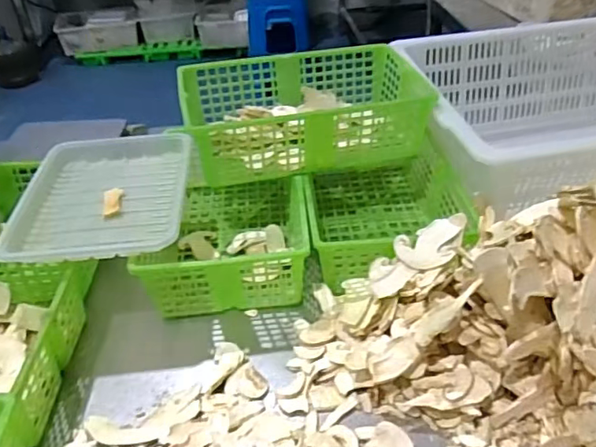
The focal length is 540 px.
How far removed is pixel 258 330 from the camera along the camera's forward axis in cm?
69.2

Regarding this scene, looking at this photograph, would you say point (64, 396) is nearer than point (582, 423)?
No

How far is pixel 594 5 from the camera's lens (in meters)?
1.530

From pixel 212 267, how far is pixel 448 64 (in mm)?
608

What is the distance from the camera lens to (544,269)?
506mm

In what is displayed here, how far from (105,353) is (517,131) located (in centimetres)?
83.7

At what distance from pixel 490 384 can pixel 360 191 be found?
43.8 centimetres

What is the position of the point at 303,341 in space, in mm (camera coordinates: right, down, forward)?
(7, 143, 657)

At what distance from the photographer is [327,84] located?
915mm

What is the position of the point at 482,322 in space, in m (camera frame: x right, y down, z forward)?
(0.198, 0.106, 0.577)

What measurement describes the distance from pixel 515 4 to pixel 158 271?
4.598 ft

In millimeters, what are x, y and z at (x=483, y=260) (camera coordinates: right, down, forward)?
(186, 37, 537)

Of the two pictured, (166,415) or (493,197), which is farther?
(493,197)

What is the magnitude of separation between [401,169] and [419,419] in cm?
50.5

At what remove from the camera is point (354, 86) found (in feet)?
3.033

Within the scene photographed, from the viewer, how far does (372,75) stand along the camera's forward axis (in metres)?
0.921

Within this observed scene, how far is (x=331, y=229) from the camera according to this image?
84.2cm

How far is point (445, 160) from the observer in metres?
0.803

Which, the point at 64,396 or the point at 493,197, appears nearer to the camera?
the point at 64,396

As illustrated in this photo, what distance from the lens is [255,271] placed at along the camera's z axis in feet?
2.264

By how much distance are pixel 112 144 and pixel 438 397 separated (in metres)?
0.598

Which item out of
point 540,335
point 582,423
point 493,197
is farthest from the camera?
point 493,197

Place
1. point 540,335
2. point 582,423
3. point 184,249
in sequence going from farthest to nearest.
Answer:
1. point 184,249
2. point 540,335
3. point 582,423
